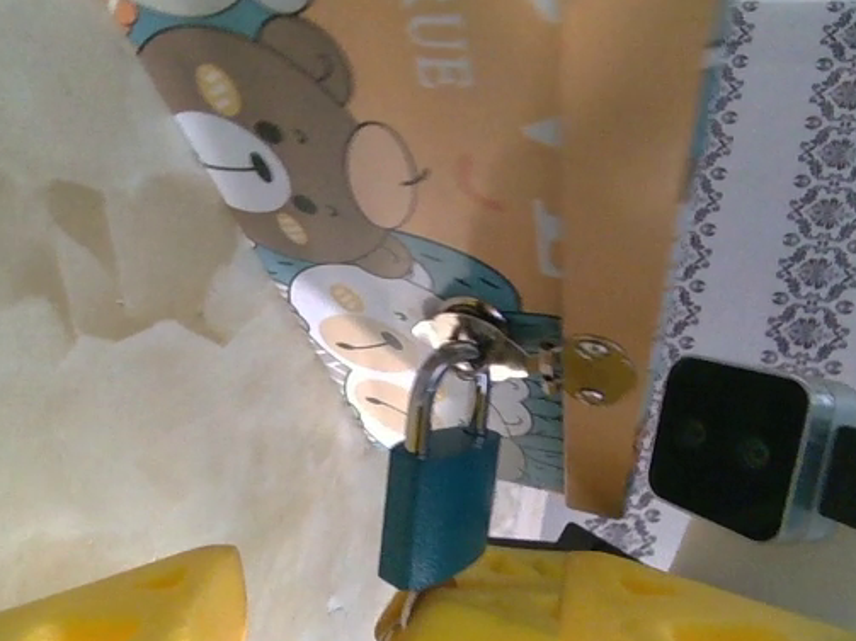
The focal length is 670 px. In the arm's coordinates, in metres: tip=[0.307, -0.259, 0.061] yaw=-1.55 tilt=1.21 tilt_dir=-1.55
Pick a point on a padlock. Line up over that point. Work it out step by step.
Padlock: at (443, 512)
Going straight down, the gripper lands at: (138, 503)
Error right in the picture ≈ 0.024 m
Error up in the picture ≈ -0.007 m
Picture right, in the arm's axes = (cos(yaw), sin(yaw)) = (cos(-1.55), sin(-1.55)) = (0.021, -1.000)
Picture up, in the arm's axes = (-sin(yaw), cos(yaw)) = (1.000, 0.021)
Move = error right × picture right + error up × picture up = 0.024 × (0.021, -1.000) + (-0.007) × (1.000, 0.021) = (-0.006, -0.024) m
Goal = tip + move = (0.307, -0.259) + (-0.006, -0.024) = (0.301, -0.283) m
Length of the move = √((-0.006)² + (-0.024)²) = 0.025 m
Lined up before the move (within 0.02 m)? 0.025 ≥ 0.02, so no
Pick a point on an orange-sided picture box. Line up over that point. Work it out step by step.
Orange-sided picture box: at (630, 128)
Going straight down, the gripper lands at: (138, 503)
Error right in the picture ≈ 0.012 m
Error up in the picture ≈ 0.061 m
Picture right, in the arm's axes = (cos(yaw), sin(yaw)) = (cos(-1.55), sin(-1.55)) = (0.021, -1.000)
Picture up, in the arm's axes = (-sin(yaw), cos(yaw)) = (1.000, 0.021)
Move = error right × picture right + error up × picture up = 0.012 × (0.021, -1.000) + 0.061 × (1.000, 0.021) = (0.061, -0.011) m
Goal = tip + move = (0.307, -0.259) + (0.061, -0.011) = (0.368, -0.270) m
Length of the move = √(0.061² + (-0.011)²) = 0.062 m
Lined up before the move (within 0.02 m)? 0.062 ≥ 0.02, so no
